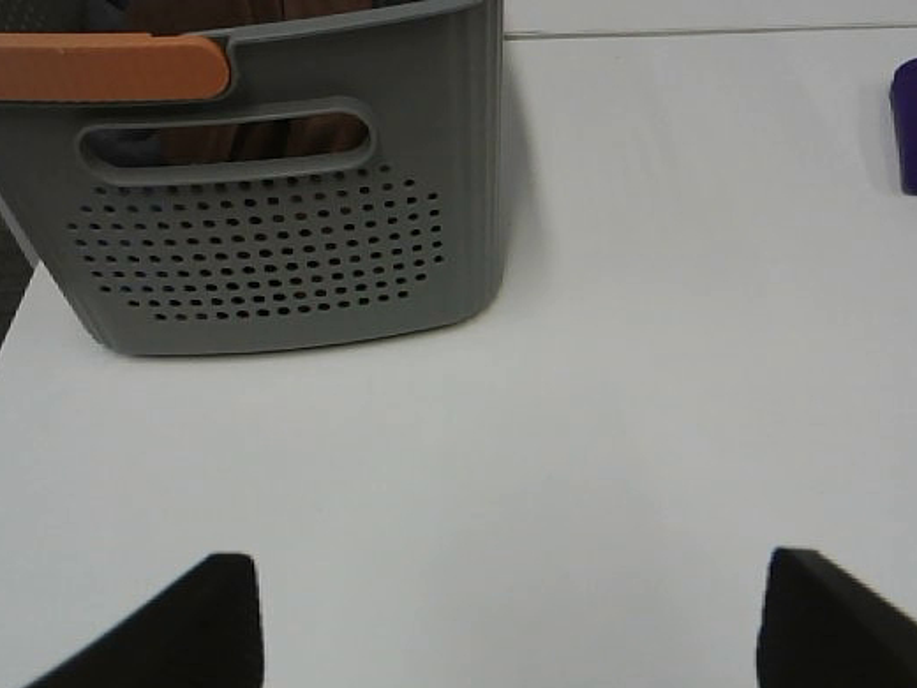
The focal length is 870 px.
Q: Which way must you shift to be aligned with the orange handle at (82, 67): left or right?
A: left
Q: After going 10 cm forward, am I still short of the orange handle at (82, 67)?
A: yes
